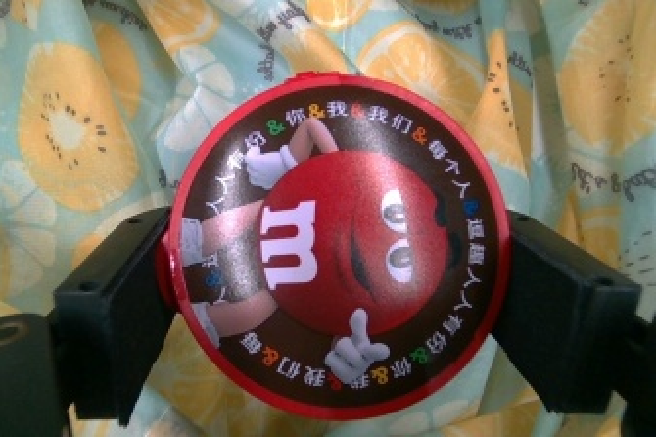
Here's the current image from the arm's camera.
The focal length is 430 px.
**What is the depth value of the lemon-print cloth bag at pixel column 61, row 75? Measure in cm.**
11.1 centimeters.

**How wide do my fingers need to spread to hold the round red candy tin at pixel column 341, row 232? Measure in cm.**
6.6 centimeters.

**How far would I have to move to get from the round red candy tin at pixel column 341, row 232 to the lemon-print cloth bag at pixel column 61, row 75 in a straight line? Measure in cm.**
8.5 centimeters.

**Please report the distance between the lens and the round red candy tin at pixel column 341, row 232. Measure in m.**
0.080 meters.

